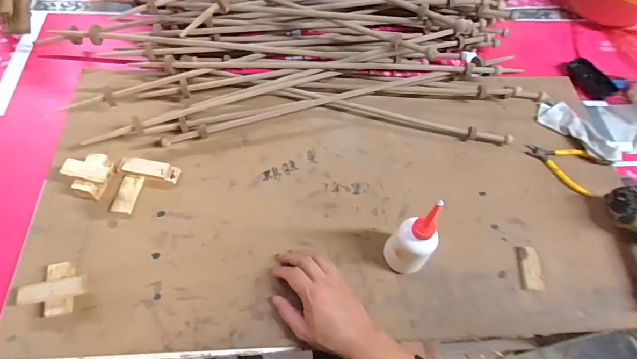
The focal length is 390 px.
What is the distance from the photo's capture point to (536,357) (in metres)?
1.062

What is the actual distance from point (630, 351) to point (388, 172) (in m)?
0.924

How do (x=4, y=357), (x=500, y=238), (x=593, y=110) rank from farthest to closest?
(x=593, y=110), (x=500, y=238), (x=4, y=357)

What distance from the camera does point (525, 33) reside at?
1.022 metres

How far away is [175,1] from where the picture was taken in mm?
731

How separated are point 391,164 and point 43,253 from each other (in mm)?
556

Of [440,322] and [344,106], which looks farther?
[344,106]

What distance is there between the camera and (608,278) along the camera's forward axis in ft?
1.946

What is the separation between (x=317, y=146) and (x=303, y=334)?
0.314 meters

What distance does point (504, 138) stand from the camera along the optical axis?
0.679 metres

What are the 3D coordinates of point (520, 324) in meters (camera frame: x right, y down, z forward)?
(0.290, 0.208, 0.553)

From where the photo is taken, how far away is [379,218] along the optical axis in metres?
0.623

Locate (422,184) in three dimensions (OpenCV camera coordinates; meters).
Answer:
(0.178, 0.008, 0.658)

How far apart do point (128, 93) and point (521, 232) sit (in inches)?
26.88

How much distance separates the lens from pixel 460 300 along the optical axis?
563mm

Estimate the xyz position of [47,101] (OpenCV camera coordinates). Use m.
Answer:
(-0.492, -0.141, 0.701)

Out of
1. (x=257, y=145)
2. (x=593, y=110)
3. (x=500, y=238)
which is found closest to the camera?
(x=500, y=238)

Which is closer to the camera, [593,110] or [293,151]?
[293,151]

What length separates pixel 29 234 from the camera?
22.54 inches

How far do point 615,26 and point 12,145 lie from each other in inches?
48.84

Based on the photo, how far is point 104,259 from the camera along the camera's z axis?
1.837 ft

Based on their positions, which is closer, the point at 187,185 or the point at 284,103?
the point at 187,185

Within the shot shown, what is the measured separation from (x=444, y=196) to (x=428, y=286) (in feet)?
0.502
